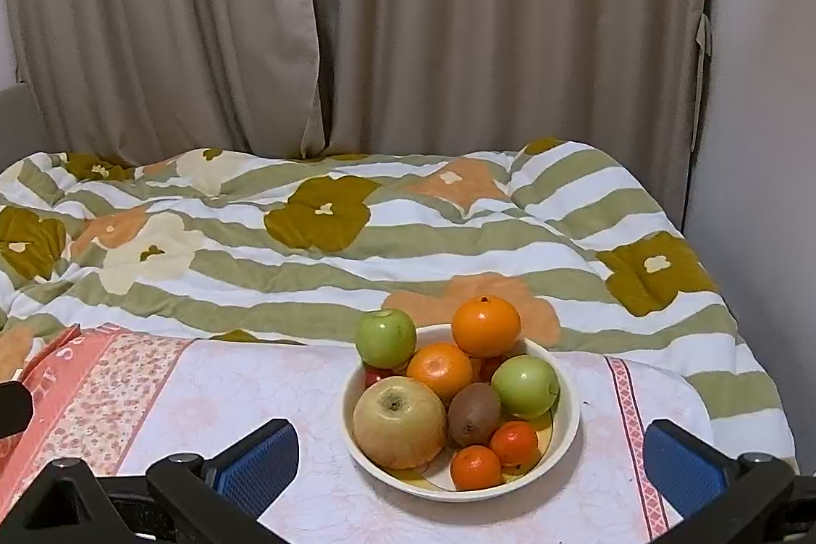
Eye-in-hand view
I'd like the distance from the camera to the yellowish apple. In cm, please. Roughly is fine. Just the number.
38
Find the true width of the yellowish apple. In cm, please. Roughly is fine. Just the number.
7
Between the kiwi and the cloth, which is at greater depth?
cloth
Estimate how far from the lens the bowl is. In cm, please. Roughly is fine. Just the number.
42
